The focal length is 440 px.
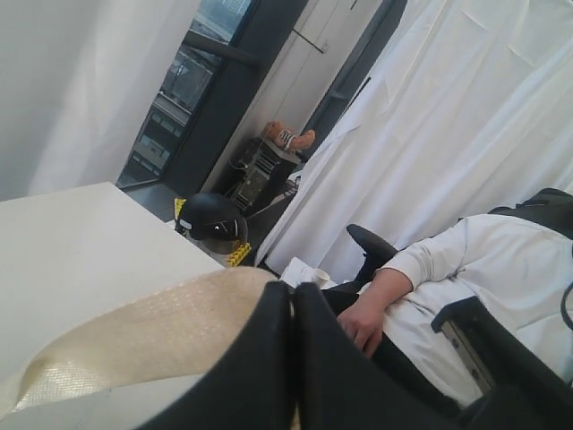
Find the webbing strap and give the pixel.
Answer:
(135,340)

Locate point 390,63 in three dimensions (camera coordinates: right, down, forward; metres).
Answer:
(0.490, -0.611, 2.048)

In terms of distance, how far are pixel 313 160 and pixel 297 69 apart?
576mm

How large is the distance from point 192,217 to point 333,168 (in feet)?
2.701

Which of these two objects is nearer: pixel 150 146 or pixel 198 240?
pixel 198 240

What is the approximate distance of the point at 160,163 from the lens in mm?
2359

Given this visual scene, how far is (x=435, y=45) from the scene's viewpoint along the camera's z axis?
6.569 ft

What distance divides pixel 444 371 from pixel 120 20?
2.623 feet

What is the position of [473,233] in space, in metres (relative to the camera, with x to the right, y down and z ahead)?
(0.447, 0.091, 1.053)

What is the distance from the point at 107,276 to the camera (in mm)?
494

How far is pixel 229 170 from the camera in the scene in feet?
8.276

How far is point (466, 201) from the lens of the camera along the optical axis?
200.0cm

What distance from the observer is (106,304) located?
0.456 metres

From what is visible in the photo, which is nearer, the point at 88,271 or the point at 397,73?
the point at 88,271

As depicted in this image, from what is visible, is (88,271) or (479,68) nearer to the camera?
(88,271)

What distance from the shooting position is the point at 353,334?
2.755 feet

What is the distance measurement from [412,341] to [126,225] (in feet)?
1.964

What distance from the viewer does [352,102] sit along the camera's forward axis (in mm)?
2174
